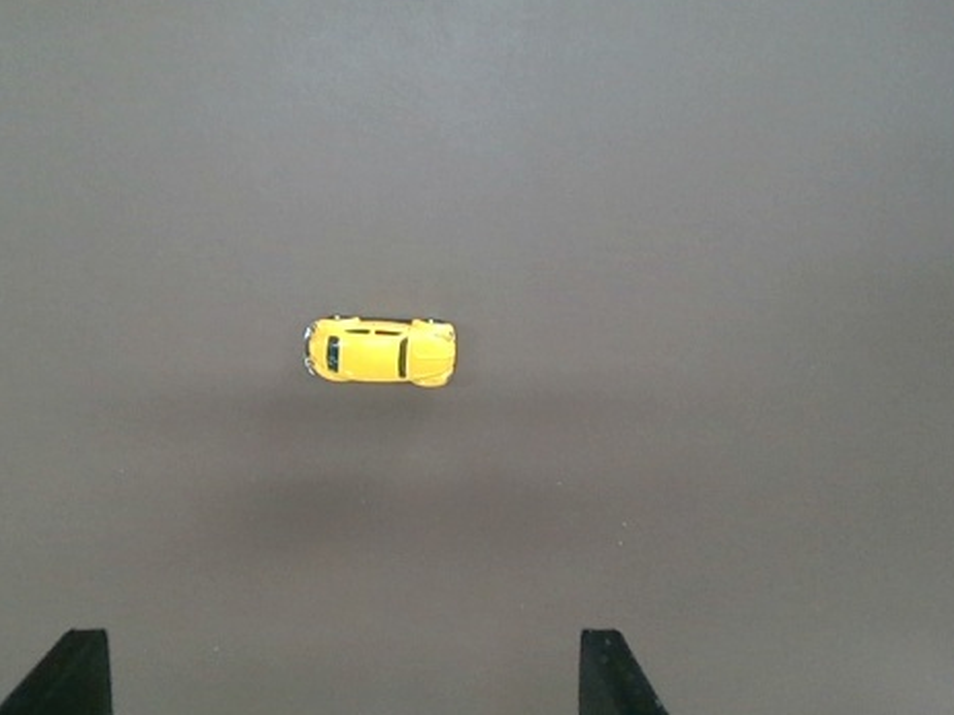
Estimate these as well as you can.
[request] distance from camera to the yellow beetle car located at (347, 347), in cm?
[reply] 56.3 centimetres.
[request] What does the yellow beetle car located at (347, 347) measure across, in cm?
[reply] 4.4 centimetres.
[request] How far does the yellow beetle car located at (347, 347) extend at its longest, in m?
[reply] 0.107 metres.
